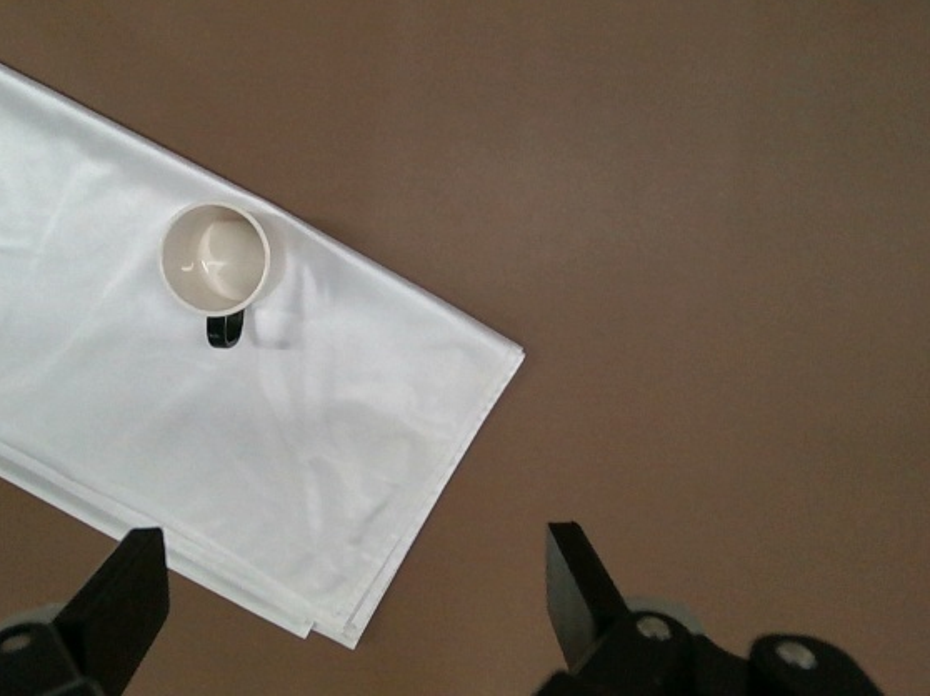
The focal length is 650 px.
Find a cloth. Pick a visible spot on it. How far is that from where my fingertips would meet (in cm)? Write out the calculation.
Where the fingertips would meet: at (358, 533), depth ≈ 16.4 cm
Cloth: at (65, 330), depth ≈ 61.8 cm
Forward = object depth - fingertip depth = 61.8 - 16.4 = 45.4 cm
Right of the fingertips ≈ -31.2 cm
Down from the fingertips ≈ -2.9 cm
Straight-line distance = √(forward² + right² + down²) = √(45.4² + (-31.2)² + (-2.9)²) = 55.2 cm
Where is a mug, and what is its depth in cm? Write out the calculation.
Pixel: (217, 262)
Edges: (191, 308), (238, 208)
Apparent size = √((238 - 191)² + (308 - 208)²) = 110 px
True size ≈ 10.0 cm
Distance = focal length × true size / apparent size = 650 × 10.0 / 110 = 59.1 cm
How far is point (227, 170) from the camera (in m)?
0.603
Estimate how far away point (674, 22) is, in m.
0.580
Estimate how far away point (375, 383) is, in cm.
60.8
